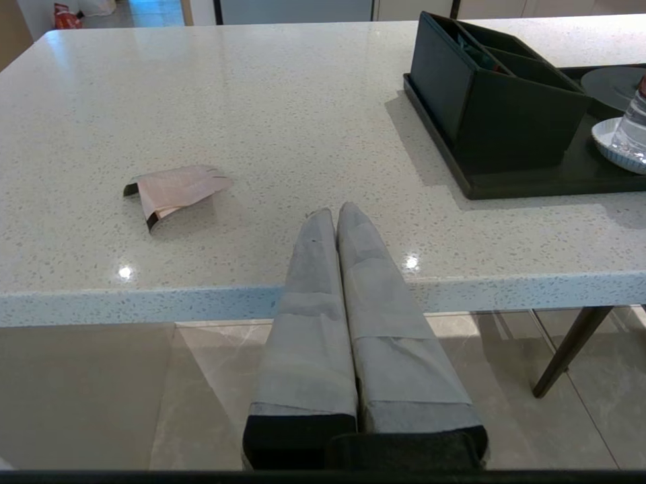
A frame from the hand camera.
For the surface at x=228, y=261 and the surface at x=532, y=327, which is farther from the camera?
surface at x=532, y=327
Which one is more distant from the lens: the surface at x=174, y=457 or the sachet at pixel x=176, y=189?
surface at x=174, y=457
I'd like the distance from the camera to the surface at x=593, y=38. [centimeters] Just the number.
72.0
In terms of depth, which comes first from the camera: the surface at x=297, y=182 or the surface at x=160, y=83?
surface at x=297, y=182
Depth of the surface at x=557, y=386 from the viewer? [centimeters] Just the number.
119.5
